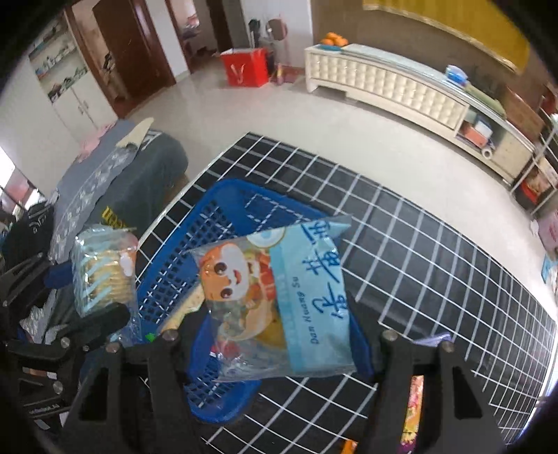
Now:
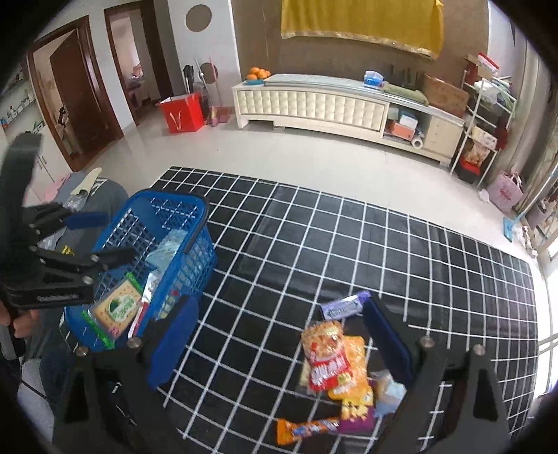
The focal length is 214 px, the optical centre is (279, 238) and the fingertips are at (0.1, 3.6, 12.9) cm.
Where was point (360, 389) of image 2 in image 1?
[415, 419]
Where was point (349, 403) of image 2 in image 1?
[406, 430]
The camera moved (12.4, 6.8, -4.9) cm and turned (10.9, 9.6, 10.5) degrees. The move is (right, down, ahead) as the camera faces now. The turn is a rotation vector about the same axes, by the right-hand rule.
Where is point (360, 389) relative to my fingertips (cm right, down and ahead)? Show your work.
In image 1: (415, 419)
Lens distortion: too large to triangulate
Depth by eye ≈ 21.7 cm
Right of the camera ≈ 10.8 cm
Down from the camera ≈ 20.1 cm
From the fingertips = (right, down, depth) - fingertips = (10.8, 20.1, 21.7) - (0.1, 3.6, 12.9) = (10.7, 16.5, 8.8) cm
Would the fingertips close on that exact spot? no
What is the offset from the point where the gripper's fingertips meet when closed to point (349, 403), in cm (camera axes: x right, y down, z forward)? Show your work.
In image 1: (406, 430)
Lens distortion: too large to triangulate
Depth by eye ≈ 20.1 cm
Right of the camera ≈ 9.0 cm
Down from the camera ≈ 21.1 cm
From the fingertips = (right, down, depth) - fingertips = (9.0, 21.1, 20.1) - (0.1, 3.6, 12.9) = (8.9, 17.5, 7.2) cm
Would the fingertips close on that exact spot? no
